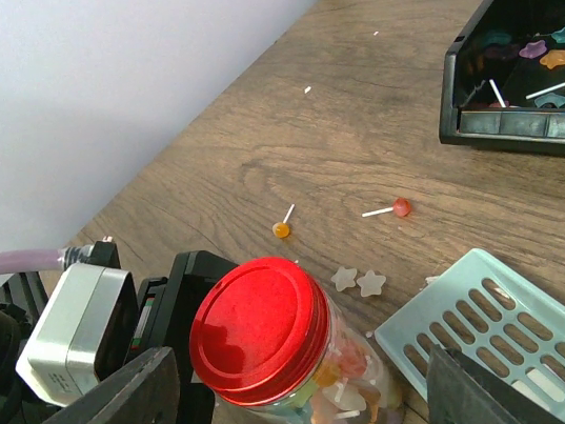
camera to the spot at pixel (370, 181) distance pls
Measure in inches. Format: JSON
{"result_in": 14.8}
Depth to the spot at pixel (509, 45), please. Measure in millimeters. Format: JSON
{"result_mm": 357}
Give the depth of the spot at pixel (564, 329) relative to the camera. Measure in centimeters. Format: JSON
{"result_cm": 21.5}
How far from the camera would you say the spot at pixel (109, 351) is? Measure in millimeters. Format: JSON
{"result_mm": 164}
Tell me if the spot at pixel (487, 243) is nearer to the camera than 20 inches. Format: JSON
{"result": true}
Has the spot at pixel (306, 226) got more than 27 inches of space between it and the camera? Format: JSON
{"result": false}
